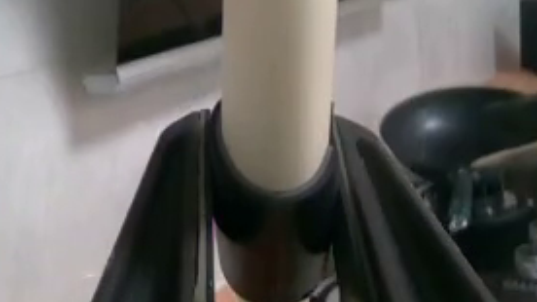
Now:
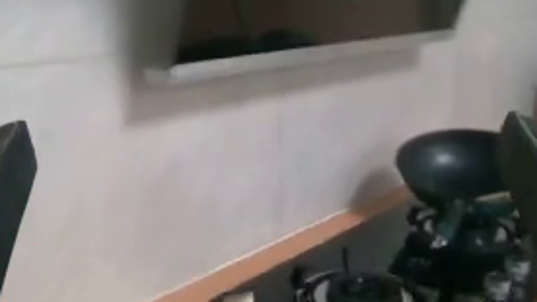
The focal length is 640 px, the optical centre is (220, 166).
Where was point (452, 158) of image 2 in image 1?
[438, 123]
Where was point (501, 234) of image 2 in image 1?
[509, 199]
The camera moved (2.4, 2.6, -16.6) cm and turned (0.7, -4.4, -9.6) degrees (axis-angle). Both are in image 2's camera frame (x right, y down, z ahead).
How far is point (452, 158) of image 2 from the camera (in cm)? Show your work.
Match in image 1: (438, 123)
Lens distortion: small
Without the rotation = (438, 123) rotated by (-0.7, 4.4, 9.6) degrees = (498, 172)
Parallax in x = 498 - 452 = 46 px
Pixels from centre = 498 - 220 = 278 px
Depth = (focal length * move right - pixels from centre * move ahead) / parallax = (640 * 2.4 - 278 * (-16.6)) / 46 = (1536 - (-4614.8)) / 46 = 6150.8 / 46 = 133.7 cm
